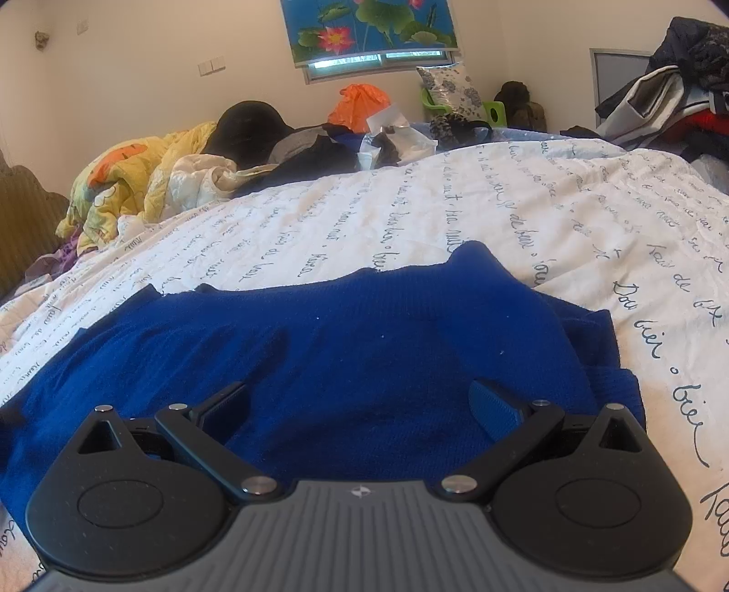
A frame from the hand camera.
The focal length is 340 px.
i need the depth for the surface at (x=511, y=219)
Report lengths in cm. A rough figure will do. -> approximately 31 centimeters
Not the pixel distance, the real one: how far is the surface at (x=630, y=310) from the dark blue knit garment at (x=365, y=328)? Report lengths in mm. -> approximately 172 millimeters
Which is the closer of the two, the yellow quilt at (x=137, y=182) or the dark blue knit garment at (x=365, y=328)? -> the dark blue knit garment
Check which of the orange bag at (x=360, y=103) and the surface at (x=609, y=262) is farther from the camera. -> the orange bag at (x=360, y=103)
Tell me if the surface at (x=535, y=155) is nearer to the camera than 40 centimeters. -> no
